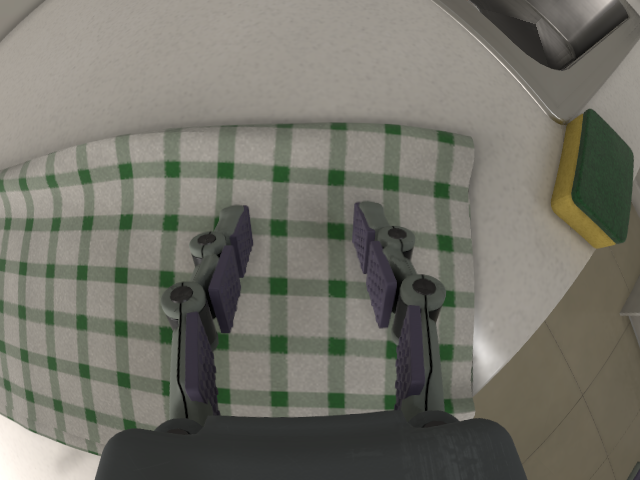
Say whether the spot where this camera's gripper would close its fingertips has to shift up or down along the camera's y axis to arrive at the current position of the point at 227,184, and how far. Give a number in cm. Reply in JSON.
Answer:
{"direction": "up", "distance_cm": 3.4}

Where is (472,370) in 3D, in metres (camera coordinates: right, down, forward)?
(0.094, 0.080, 0.169)

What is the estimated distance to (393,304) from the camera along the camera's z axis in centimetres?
11.5

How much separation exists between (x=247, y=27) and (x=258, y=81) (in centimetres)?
6.0

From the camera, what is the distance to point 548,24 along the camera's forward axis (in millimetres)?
448

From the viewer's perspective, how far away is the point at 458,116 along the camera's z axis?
19.9 centimetres

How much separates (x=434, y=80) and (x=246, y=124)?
13.9cm

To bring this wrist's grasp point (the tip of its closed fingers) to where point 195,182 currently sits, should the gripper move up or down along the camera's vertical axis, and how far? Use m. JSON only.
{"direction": "up", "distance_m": 0.035}

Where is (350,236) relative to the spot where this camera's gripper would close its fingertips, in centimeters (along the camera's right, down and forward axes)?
(2.5, -0.3, 4.1)

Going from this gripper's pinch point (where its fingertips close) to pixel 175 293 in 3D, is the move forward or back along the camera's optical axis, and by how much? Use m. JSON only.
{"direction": "back", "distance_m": 0.047}

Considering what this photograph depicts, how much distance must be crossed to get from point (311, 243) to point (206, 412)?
120 mm

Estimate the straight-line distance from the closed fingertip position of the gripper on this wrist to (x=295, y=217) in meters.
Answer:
0.044

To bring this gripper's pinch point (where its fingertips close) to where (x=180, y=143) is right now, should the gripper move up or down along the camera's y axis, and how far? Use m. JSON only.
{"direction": "up", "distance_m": 0.057}

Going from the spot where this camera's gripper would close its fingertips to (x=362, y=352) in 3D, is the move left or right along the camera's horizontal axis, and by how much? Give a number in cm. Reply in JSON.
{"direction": "right", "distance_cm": 3.1}

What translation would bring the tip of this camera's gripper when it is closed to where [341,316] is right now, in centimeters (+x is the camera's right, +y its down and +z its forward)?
(2.0, 4.1, 3.2)

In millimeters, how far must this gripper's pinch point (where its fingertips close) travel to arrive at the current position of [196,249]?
47

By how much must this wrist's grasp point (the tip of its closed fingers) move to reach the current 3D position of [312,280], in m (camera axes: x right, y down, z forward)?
(0.004, 0.021, 0.036)

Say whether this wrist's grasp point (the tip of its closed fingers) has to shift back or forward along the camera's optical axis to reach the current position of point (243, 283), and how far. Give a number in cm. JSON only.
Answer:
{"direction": "forward", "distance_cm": 3.4}

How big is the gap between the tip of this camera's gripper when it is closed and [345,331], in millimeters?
62

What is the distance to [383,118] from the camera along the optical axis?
19.6cm
